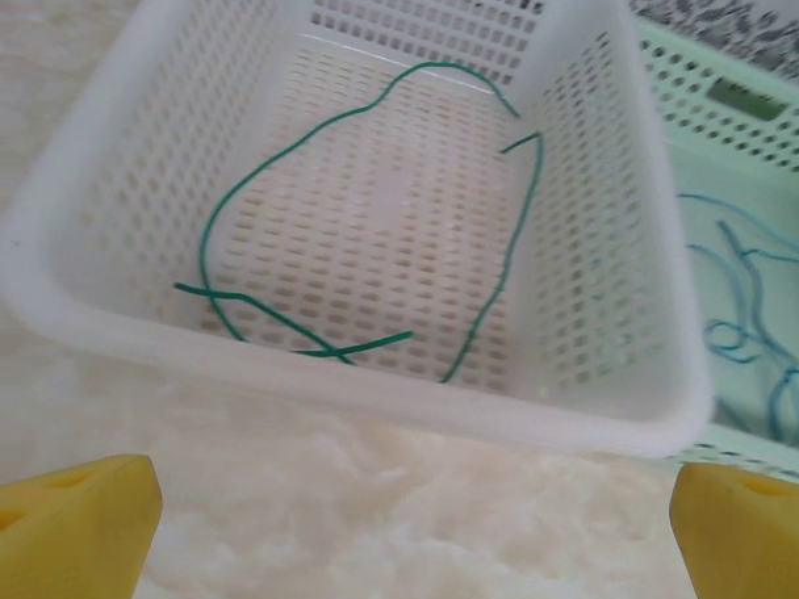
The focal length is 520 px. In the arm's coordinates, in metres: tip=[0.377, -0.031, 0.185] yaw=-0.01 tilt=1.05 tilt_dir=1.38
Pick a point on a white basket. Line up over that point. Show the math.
White basket: pixel (372, 237)
Going straight down, the gripper lands at: (299, 566)
Gap right in the image ≈ 0.021 m
Gap up in the image ≈ 0.182 m
Image right, in the arm's axes = (cos(yaw), sin(yaw)) = (cos(-0.01), sin(-0.01)) = (1.000, -0.010)
Image up, in the arm's axes = (-sin(yaw), cos(yaw)) = (0.010, 1.000)
Move = gap right · image right + gap up · image up = 0.021 · (1.000, -0.010) + 0.182 · (0.010, 1.000) = (0.023, 0.182) m
New position = tip + move = (0.377, -0.031) + (0.023, 0.182) = (0.400, 0.151) m
Length of the move = √(0.023² + 0.182²) = 0.183 m
Lined up before the move (within 0.02 m)? 0.183 ≥ 0.02, so no
